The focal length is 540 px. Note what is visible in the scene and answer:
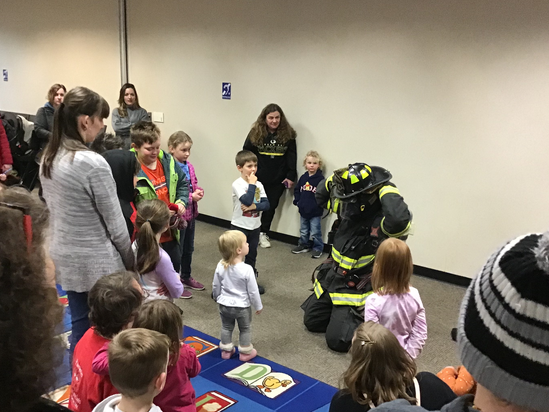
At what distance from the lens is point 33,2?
28.2 feet

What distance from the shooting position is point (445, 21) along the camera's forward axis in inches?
185

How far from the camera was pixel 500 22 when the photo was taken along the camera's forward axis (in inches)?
174

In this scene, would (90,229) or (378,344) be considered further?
(90,229)

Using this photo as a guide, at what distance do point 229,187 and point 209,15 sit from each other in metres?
2.04

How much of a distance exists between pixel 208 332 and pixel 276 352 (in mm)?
554

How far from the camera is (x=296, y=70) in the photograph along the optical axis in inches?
226

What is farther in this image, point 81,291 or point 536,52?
point 536,52

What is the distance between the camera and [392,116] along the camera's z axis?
514 centimetres

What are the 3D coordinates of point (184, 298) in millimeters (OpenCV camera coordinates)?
(-745, 765, 4419)

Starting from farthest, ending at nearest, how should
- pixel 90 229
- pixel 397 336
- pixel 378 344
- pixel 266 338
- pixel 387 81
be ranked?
1. pixel 387 81
2. pixel 266 338
3. pixel 397 336
4. pixel 90 229
5. pixel 378 344

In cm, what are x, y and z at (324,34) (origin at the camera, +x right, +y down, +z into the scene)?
(50, -173, 547)

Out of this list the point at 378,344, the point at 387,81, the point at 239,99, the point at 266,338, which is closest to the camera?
the point at 378,344

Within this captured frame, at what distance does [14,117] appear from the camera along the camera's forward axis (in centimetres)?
736

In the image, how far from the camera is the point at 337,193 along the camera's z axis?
3710 millimetres

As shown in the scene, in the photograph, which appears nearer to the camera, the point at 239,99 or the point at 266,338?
the point at 266,338

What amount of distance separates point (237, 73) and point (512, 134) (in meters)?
3.11

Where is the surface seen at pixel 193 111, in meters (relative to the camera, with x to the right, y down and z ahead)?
(-1.01, -1.19, 6.76)

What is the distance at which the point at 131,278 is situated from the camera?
85.8 inches

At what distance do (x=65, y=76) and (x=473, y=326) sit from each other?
28.3ft

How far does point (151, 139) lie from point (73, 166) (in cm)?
141

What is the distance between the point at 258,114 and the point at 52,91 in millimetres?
2438

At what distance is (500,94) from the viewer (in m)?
4.53
